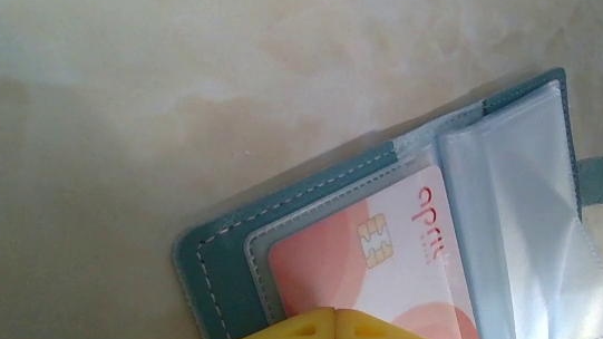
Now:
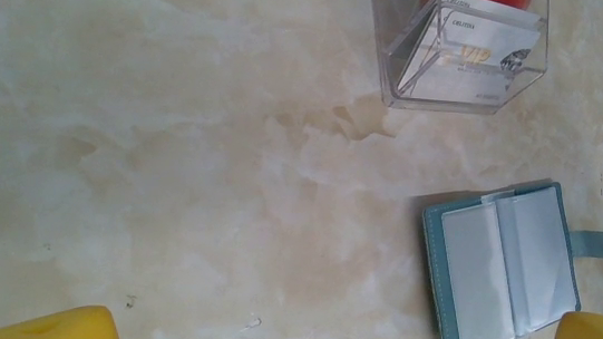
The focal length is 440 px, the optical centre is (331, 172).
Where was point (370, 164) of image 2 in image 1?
[235, 19]
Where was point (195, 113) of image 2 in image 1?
out of view
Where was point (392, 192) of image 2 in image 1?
[307, 98]
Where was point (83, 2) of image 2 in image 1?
out of view
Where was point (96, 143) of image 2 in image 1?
out of view
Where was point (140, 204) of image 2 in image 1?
out of view
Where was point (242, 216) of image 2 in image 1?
out of view
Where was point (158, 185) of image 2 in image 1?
out of view
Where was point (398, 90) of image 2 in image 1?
out of view
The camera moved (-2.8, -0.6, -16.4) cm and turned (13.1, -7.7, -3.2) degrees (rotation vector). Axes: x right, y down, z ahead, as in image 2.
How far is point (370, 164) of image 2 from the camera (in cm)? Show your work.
Same point in image 1: (235, 19)
Lens distortion: small
Without the rotation = (235, 19) rotated by (-13.1, 7.7, 3.2) degrees = (304, 124)
Disparity in x = 304 − 370 = -66 px
Pixels from centre = 304 − 331 = -27 px
Depth = (focal length × move right − pixels from centre × move ahead) ÷ disparity = (440 × (-2.8) − (-27) × (-16.4)) ÷ (-66) = (-1232 − 442.8) ÷ (-66) = -1674.8 ÷ (-66) = 25.4 cm
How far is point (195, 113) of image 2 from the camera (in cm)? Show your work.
Same point in image 1: out of view, so can't triangulate
Depth ≈ 20.5 cm
